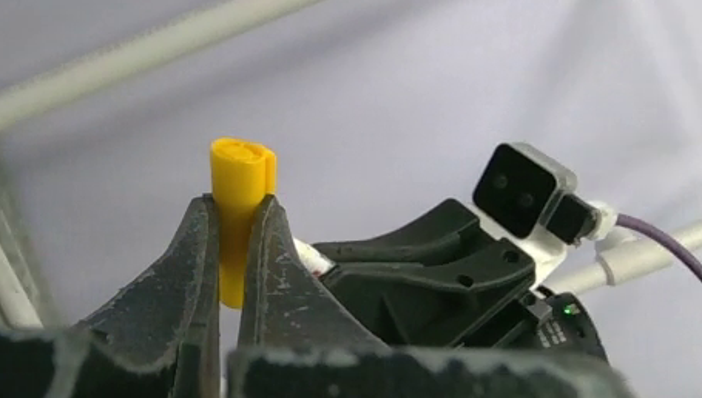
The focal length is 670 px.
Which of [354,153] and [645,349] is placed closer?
[354,153]

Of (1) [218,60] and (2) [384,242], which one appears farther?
(1) [218,60]

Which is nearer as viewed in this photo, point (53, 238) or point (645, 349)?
point (53, 238)

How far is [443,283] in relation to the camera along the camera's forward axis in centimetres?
30.8

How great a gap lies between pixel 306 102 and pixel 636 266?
39.1cm

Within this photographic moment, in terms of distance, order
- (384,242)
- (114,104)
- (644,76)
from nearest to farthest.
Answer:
(384,242)
(114,104)
(644,76)

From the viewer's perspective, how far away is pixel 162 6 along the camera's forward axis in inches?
30.56

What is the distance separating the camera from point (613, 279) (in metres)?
0.706

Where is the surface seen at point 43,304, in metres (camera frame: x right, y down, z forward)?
(-0.353, 0.122, 0.742)

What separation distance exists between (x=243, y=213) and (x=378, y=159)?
0.684 m

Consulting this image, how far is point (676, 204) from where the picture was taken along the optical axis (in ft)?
2.852

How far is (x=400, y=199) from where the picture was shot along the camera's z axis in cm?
82.0

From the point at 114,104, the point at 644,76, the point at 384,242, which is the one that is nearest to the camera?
the point at 384,242

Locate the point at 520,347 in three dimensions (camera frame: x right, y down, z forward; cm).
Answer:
(8.1, 7.2, 34.5)

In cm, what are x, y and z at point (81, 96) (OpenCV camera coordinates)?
(-16.8, -6.3, 39.5)

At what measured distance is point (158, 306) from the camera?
8.4cm

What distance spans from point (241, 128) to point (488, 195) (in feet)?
1.523

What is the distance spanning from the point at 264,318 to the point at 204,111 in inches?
28.70

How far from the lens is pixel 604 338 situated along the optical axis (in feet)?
2.911

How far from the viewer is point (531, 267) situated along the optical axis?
0.334 metres

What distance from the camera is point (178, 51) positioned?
0.394 metres

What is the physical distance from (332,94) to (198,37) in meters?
0.410

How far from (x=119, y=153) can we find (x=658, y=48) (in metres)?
0.668
